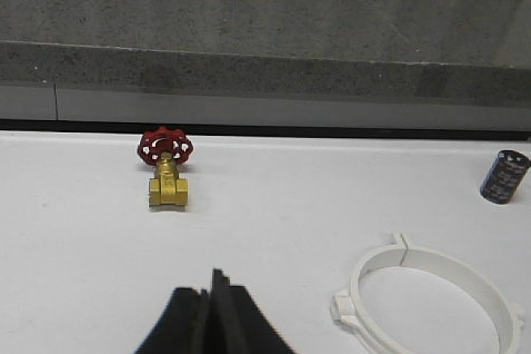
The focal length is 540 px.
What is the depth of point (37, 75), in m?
0.522
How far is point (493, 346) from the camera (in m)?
0.407
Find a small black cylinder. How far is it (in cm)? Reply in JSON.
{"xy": [511, 165], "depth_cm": 51.9}
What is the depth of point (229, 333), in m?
0.097
